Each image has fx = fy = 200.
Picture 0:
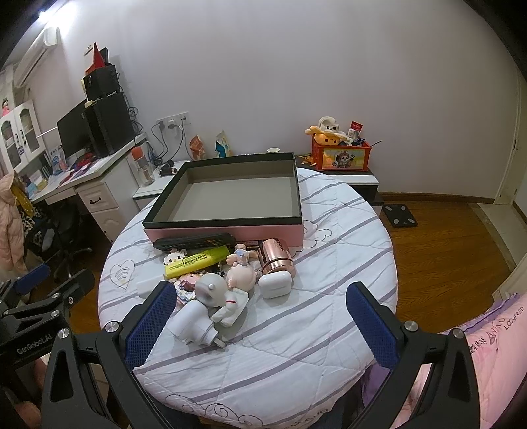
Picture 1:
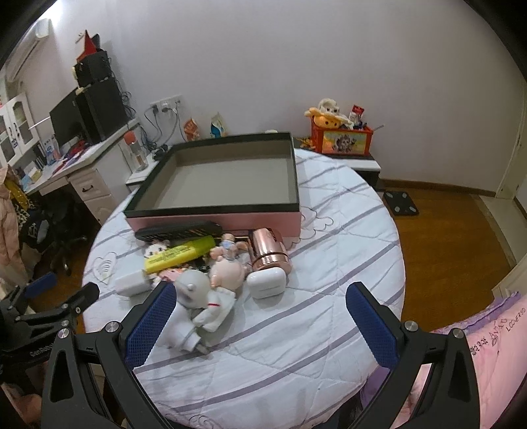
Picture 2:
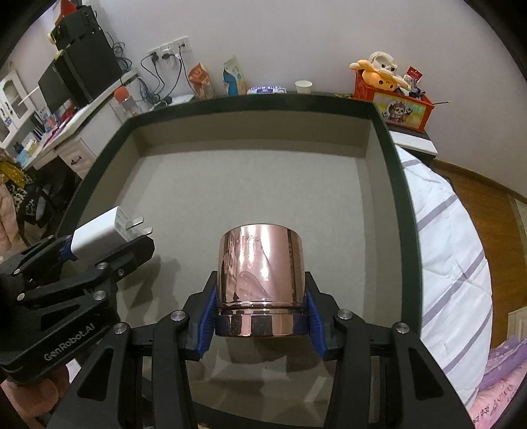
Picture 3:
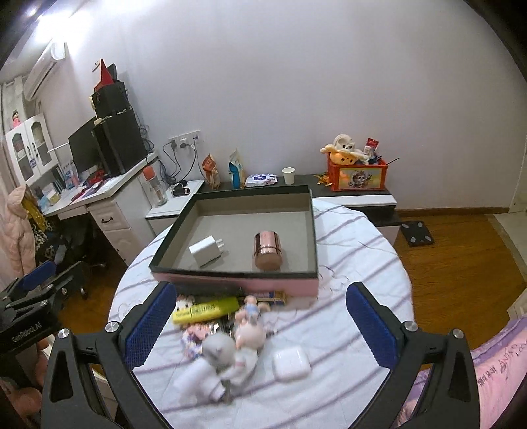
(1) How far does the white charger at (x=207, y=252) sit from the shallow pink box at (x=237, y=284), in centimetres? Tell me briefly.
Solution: It comes to 10.4cm.
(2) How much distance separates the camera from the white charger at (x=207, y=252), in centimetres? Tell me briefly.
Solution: Depth: 36.2cm.
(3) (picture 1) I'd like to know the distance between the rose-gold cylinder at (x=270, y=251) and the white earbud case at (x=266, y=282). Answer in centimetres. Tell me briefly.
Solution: Estimated: 3.7cm.
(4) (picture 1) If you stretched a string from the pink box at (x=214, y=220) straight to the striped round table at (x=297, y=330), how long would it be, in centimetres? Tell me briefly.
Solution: 17.6cm
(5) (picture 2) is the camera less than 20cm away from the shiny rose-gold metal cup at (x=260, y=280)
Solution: Yes
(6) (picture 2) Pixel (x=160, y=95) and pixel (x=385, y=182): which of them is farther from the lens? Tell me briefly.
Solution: Pixel (x=160, y=95) is the more distant one.
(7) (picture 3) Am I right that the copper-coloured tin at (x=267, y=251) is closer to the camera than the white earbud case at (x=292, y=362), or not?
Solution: No
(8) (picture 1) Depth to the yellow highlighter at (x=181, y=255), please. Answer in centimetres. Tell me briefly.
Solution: I'd estimate 25.1cm.
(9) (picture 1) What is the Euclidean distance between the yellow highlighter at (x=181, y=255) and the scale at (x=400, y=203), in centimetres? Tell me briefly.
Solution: Around 156.0cm, point to point.
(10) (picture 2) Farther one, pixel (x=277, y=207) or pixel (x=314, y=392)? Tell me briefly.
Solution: That's pixel (x=277, y=207).
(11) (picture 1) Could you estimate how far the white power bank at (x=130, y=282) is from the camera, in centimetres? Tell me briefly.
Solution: Roughly 21.8cm from the viewpoint.
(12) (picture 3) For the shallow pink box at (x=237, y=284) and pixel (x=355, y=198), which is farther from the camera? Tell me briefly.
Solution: I'd go with pixel (x=355, y=198).
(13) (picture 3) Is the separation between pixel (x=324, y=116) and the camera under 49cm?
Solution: No
